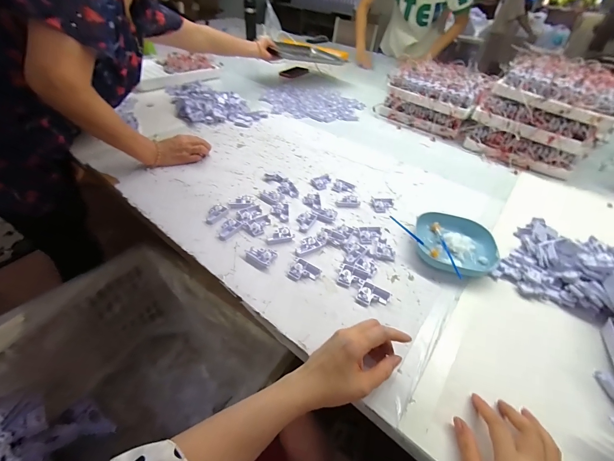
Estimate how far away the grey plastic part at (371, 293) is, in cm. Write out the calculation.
Edge pixels: (358, 289), (386, 303)
Actual span ≈ 5.0 cm
Span in pixels = √((386 - 358)² + (303 - 289)²) = 31 px
Focal length ≈ 280 px
Depth = focal length · actual span / span in pixels = 280 · 5.0 / 31 = 45.2 cm
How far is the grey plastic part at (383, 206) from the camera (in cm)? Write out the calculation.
Edge pixels: (370, 205), (393, 205)
Actual span ≈ 5.0 cm
Span in pixels = 393 - 370 = 23 px
Depth = focal length · actual span / span in pixels = 280 · 5.0 / 23 = 60.9 cm
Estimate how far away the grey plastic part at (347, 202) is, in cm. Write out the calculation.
Edge pixels: (335, 202), (360, 202)
Actual span ≈ 5.5 cm
Span in pixels = 360 - 335 = 25 px
Depth = focal length · actual span / span in pixels = 280 · 5.5 / 25 = 61.6 cm
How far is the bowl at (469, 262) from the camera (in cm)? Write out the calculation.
Edge pixels: (414, 232), (499, 256)
Actual span ≈ 16.6 cm
Span in pixels = √((499 - 414)² + (256 - 232)²) = 88 px
Depth = focal length · actual span / span in pixels = 280 · 16.6 / 88 = 52.8 cm
